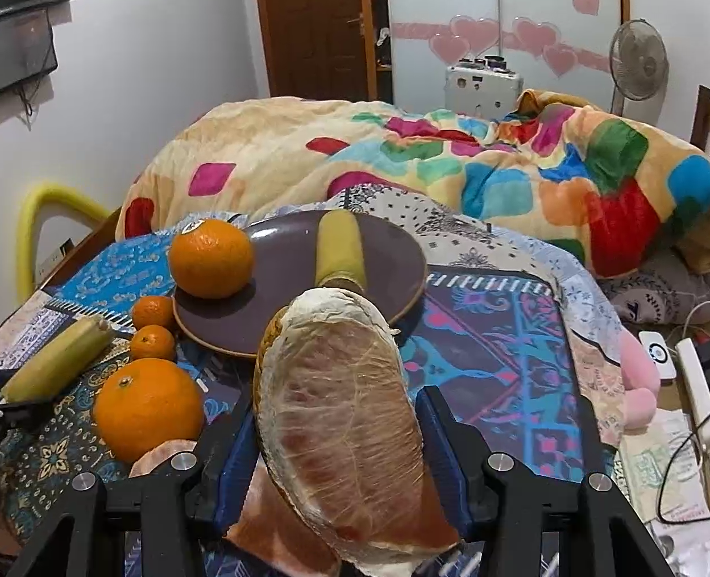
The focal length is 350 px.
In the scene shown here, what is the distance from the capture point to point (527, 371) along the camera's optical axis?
194mm

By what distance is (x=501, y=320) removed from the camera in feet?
0.757

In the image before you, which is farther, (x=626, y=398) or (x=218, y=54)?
(x=218, y=54)

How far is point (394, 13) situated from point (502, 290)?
6.501 feet

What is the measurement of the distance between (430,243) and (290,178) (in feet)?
1.130

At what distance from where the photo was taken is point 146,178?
664 millimetres

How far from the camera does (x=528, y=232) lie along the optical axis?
45.6 centimetres

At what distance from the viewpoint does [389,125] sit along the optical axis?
2.783ft

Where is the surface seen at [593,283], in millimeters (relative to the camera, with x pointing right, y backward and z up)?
(343, -422, 13)

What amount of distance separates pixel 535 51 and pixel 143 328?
214.0 centimetres

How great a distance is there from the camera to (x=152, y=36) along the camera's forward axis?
1.232 meters

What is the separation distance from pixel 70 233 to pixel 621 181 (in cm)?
169.0

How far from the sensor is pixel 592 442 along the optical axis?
15.1cm

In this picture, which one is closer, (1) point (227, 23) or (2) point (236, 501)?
(2) point (236, 501)

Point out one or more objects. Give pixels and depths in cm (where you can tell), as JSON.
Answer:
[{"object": "wooden door", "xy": [315, 12], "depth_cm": 197.3}, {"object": "plate", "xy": [394, 268], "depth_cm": 26.7}, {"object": "fan", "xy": [638, 60]}, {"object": "pomelo wedge", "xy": [343, 421], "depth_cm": 9.8}, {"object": "heaped patchwork quilt", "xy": [463, 165], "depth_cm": 52.8}]

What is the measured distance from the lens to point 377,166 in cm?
52.6

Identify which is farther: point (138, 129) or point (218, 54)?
point (218, 54)

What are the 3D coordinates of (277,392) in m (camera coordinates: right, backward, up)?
(-0.022, -0.097, -0.030)
